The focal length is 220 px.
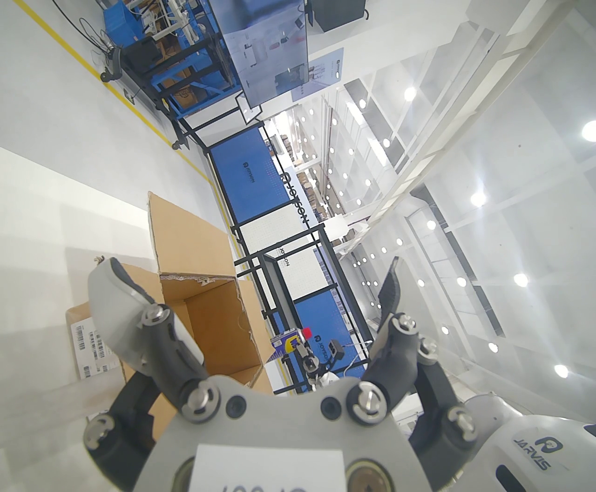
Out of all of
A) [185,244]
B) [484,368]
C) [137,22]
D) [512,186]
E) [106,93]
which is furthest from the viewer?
[484,368]

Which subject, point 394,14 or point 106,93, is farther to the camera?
point 394,14

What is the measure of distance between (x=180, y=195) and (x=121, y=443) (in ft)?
8.41

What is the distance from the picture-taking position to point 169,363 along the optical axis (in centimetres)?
7.0

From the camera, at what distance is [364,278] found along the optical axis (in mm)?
5960

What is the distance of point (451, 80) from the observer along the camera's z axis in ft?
12.66

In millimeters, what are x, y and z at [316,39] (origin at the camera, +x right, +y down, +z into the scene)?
(447, -2926, 2938)

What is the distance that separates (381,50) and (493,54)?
2096 mm

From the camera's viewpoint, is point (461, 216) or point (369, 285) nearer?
point (461, 216)

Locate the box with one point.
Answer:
(209,298)

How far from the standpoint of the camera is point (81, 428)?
9.39 inches

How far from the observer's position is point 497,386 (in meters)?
4.47

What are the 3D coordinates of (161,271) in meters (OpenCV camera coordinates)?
(-0.166, 0.029, 0.298)

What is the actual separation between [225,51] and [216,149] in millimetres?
1807

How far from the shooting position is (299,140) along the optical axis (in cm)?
517.1

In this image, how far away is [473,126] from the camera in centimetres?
411.7

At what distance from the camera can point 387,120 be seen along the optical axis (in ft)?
14.40

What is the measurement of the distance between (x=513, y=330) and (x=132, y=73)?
7.21m
